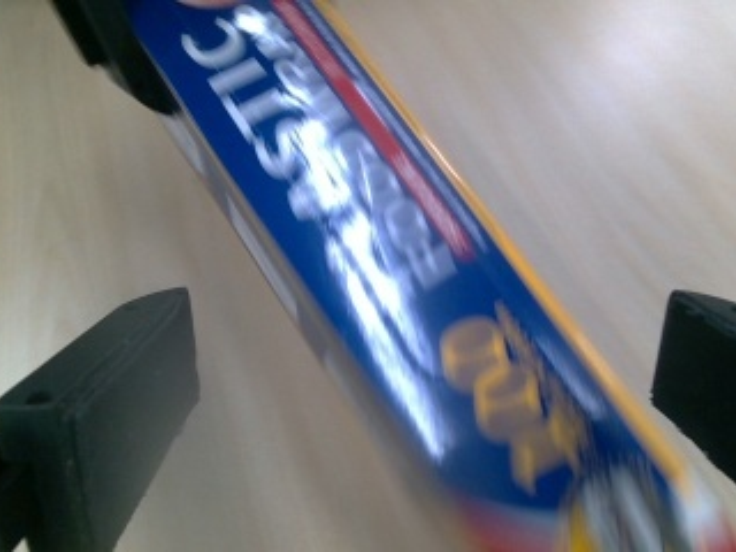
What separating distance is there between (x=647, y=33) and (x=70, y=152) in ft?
1.220

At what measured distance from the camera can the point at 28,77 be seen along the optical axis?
0.318 m

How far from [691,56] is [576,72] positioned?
7.9 cm

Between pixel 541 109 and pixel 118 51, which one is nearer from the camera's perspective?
pixel 118 51

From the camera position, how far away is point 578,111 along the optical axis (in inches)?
11.74

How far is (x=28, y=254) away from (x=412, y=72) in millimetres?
241

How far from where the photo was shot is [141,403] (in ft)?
0.229

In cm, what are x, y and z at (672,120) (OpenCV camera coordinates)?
(18.3, -9.3, 29.4)

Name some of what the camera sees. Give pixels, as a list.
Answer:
- blurred box [399, 263]

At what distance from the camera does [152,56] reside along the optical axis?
13.1 cm

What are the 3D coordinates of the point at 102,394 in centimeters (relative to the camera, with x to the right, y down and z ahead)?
(-3.2, 1.4, 6.0)

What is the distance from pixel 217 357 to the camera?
0.232 meters

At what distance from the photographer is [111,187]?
0.277 metres

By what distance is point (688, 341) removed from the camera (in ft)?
0.281

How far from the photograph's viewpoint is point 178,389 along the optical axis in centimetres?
8.2

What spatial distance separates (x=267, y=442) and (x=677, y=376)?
0.553 ft

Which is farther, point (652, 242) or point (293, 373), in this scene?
point (652, 242)

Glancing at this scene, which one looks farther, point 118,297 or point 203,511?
point 118,297
